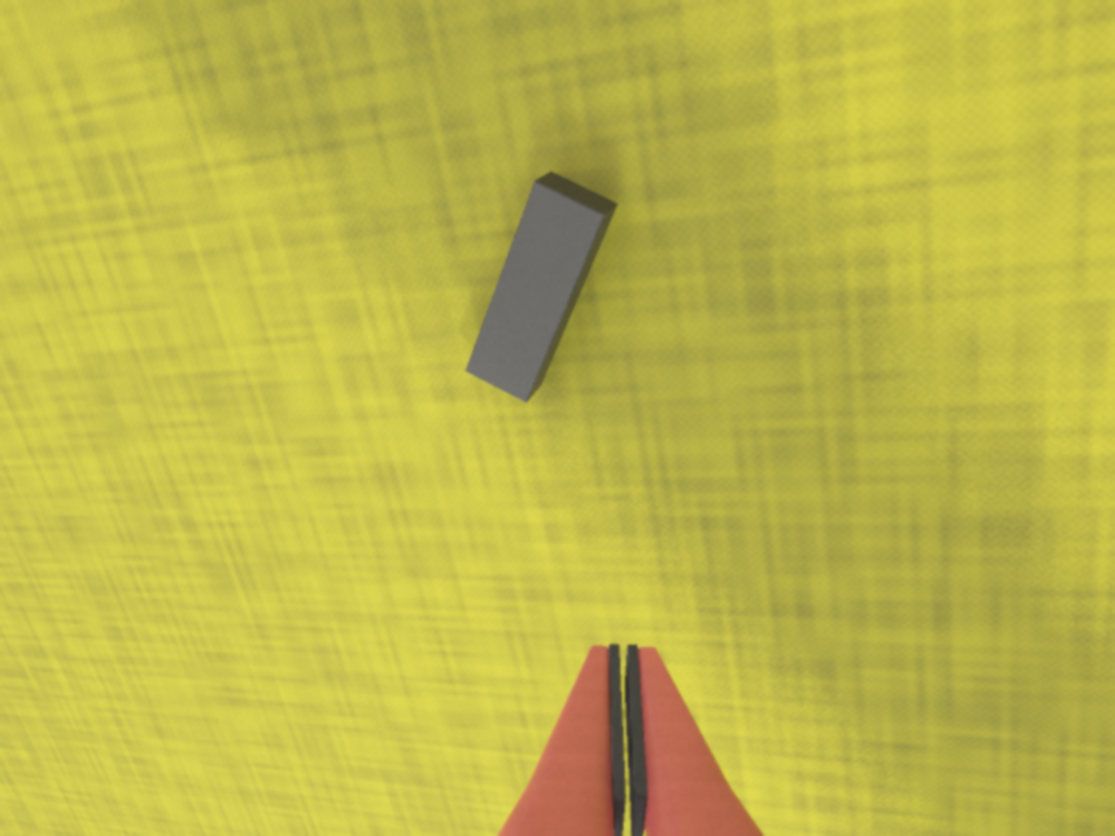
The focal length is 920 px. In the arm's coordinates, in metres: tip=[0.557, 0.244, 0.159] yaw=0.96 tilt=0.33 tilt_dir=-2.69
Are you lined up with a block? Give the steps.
Block: at (539, 284)
Spot straight below the gripper: (730, 383)
Gap right in the picture ≈ -0.046 m
Gap up in the picture ≈ 0.024 m
Picture right, in the arm's axes = (cos(yaw), sin(yaw)) = (cos(0.96), sin(0.96)) = (0.574, 0.819)
Picture up, in the arm's axes = (-sin(yaw), cos(yaw)) = (-0.819, 0.574)
Move = gap right × picture right + gap up × picture up = -0.046 × (0.574, 0.819) + 0.024 × (-0.819, 0.574) = (-0.046, -0.024) m
New position = tip + move = (0.557, 0.244) + (-0.046, -0.024) = (0.511, 0.220) m
Distance to move = √((-0.046)² + (-0.024)²) = 0.052 m
Lined up (within 0.02 m)? 0.052 ≥ 0.02, so no
